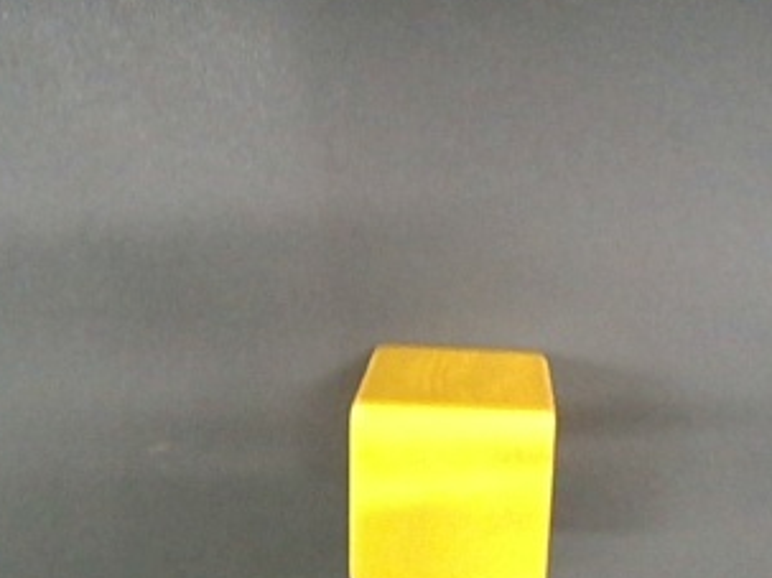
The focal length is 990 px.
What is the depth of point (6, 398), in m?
0.29
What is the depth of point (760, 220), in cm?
27.1
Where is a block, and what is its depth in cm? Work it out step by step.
Position in the image: (452, 469)
Opposite edges: (348, 467), (554, 474)
Span in the image = sqrt((554 - 348)**2 + (474 - 467)**2) = 206 px
Real span ~ 4.9 cm
Depth = focal length * real span / span in the image = 990 * 4.9 / 206 = 23.5 cm
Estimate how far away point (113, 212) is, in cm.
27.6
